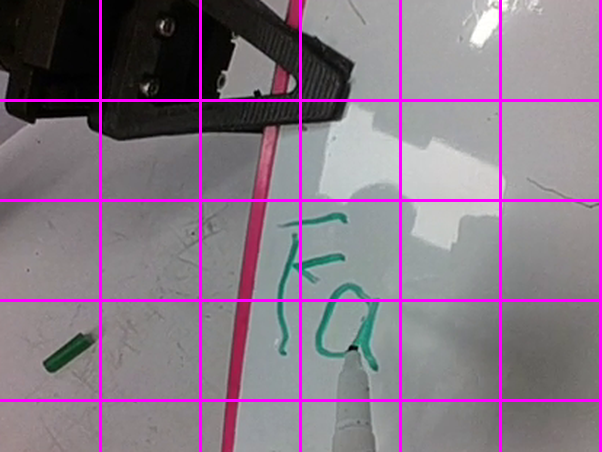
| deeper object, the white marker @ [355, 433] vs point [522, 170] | point [522, 170] |
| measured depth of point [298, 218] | 169 millimetres |
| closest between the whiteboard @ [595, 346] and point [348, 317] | the whiteboard @ [595, 346] |
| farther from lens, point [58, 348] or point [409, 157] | point [58, 348] |
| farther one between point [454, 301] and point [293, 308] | point [293, 308] |
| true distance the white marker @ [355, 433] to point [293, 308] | 77 millimetres |
